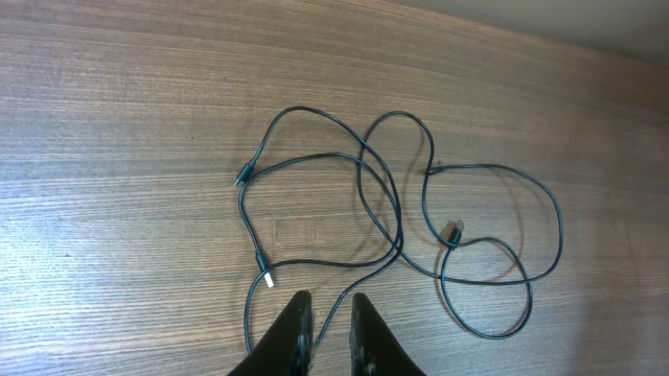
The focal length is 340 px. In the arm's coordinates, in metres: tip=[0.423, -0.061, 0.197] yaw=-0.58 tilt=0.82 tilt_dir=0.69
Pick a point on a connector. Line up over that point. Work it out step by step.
Connector: pixel (247, 170)
Spot straight below the gripper: (259, 301)
Error right in the picture ~ -0.020 m
Error up in the picture ~ 0.111 m
Picture right, in the arm's axes = (cos(yaw), sin(yaw)) = (cos(-0.58), sin(-0.58)) = (0.836, -0.548)
Picture up, in the arm's axes = (-sin(yaw), cos(yaw)) = (0.548, 0.836)
Move = error right * picture right + error up * picture up = -0.020 * (0.836, -0.548) + 0.111 * (0.548, 0.836) = (0.044, 0.104) m
New position = tip + move = (0.423, -0.061) + (0.044, 0.104) = (0.467, 0.043) m
Length of the move = sqrt(0.044**2 + 0.104**2) = 0.113 m
Lined up before moving (within 0.02 m)? 0.113 >= 0.02, so no
